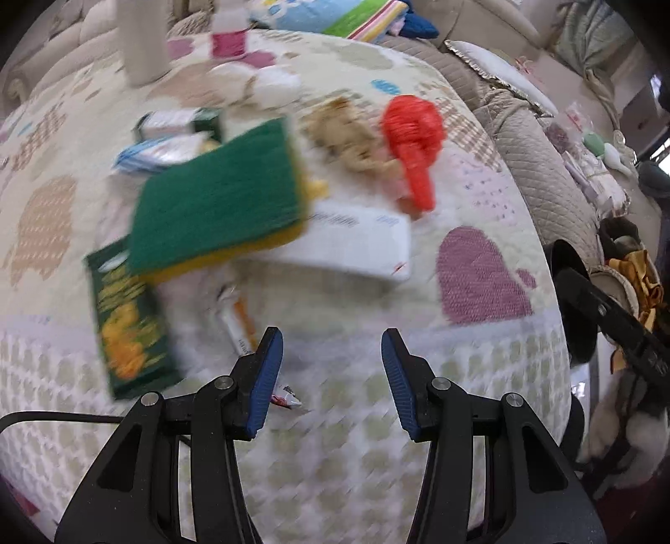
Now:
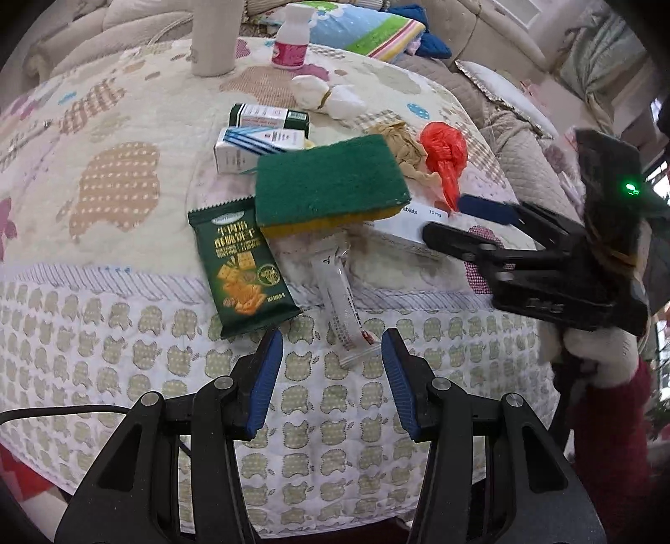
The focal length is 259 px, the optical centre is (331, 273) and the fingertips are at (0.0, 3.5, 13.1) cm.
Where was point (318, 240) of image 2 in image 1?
[212, 279]
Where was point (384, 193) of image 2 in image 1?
[268, 209]
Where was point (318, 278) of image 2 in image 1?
[215, 328]
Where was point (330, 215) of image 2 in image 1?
[203, 251]
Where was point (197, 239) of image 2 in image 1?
[94, 287]
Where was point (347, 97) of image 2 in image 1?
[278, 79]
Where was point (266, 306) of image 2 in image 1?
[144, 371]
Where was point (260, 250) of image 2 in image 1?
[145, 298]
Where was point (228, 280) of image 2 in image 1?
[111, 338]
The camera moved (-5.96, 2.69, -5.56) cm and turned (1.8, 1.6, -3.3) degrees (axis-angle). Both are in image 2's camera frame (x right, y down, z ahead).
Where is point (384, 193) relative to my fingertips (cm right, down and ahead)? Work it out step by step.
Same point in image 1: (268, 209)
Lens distortion: small
Without the rotation = (268, 209) rotated by (-1.8, -1.6, 3.3) degrees = (264, 213)
Disparity in x = 264 - 384 = -120 px
Pixels from centre = 264 - 331 = -67 px
Depth = (focal length · move right - pixels from centre · move ahead) / disparity = (259 · (-5.96) - (-67) · (-5.56)) / (-120) = (-1543.64 - 372.52) / (-120) = -1916.16 / (-120) = 16.0 cm
Right of the camera ≈ 3.4 cm
Down from the camera ≈ -5.2 cm
Offset = (right, down, depth) - fingertips = (3.4, -5.2, 16.0) - (0.0, 3.5, 13.1) = (3.4, -8.7, 2.9) cm
Would the fingertips close on that exact spot? no
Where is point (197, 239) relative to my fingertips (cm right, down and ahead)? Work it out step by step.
Same point in image 1: (94, 287)
Lens distortion: too large to triangulate
Estimated depth ≈ 15.7 cm
Right of the camera ≈ -9.0 cm
Down from the camera ≈ -2.3 cm
Offset = (right, down, depth) - fingertips = (-9.0, -2.3, 15.7) - (0.0, 3.5, 13.1) = (-9.0, -5.8, 2.6) cm
Would the fingertips close on that exact spot? no
